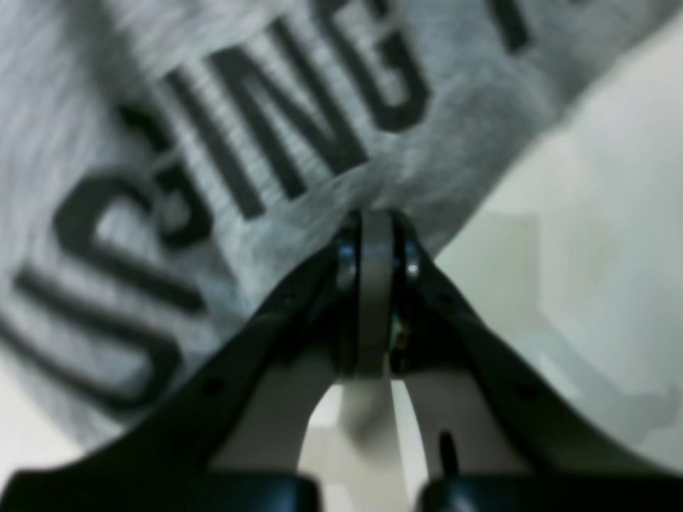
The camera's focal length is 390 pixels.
direct distance pixel <472, 407>–pixel <275, 385> (inches): 1.4
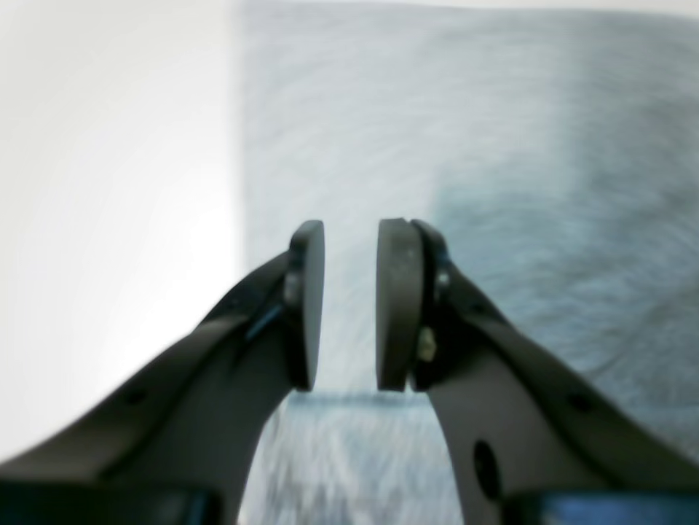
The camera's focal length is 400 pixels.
direct distance pixel <374, 502>–pixel <618, 92> (inches): 10.1
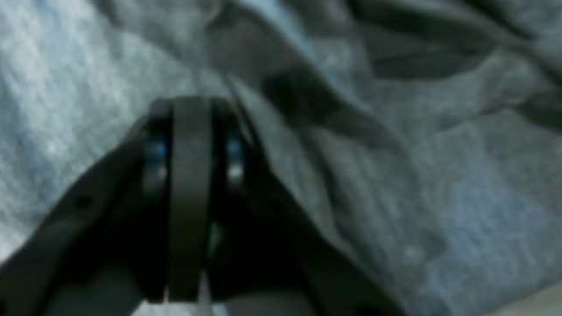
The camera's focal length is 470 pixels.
direct distance pixel <226, 121>–pixel <490, 194> (inches): 4.3
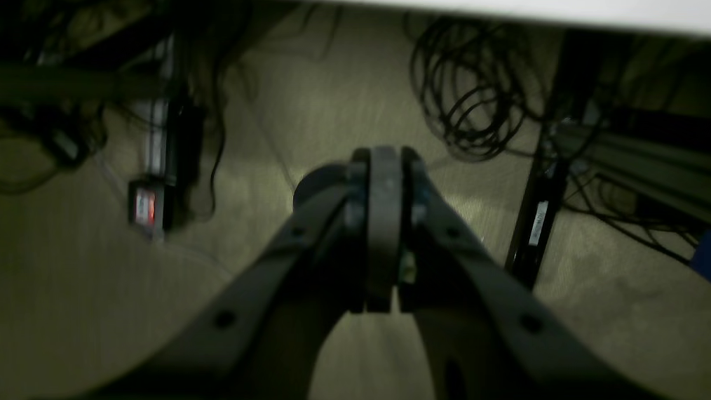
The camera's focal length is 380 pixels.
direct distance pixel <418, 186>–pixel <200, 333> (inches): 2.3
